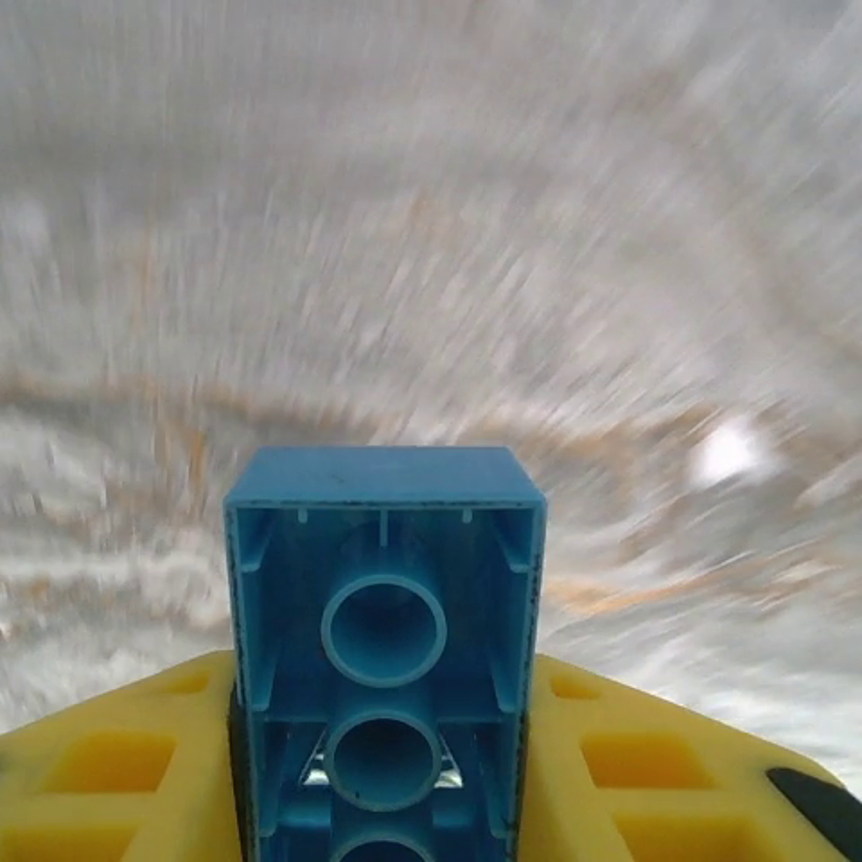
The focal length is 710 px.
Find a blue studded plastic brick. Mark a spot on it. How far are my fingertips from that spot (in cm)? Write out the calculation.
Where the fingertips would meet: at (377, 697), depth ≈ 9.3 cm
Blue studded plastic brick: at (385, 564), depth ≈ 7.1 cm
Forward = object depth - fingertip depth = 7.1 - 9.3 = -2.2 cm
Right of the fingertips ≈ 0.0 cm
Down from the fingertips ≈ -2.2 cm
Distance = √(forward² + right² + down²) = √((-2.2)² + 0.0² + (-2.2)²) = 3.1 cm
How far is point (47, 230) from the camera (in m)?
0.160
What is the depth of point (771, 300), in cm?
17.6
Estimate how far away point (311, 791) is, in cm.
7.9
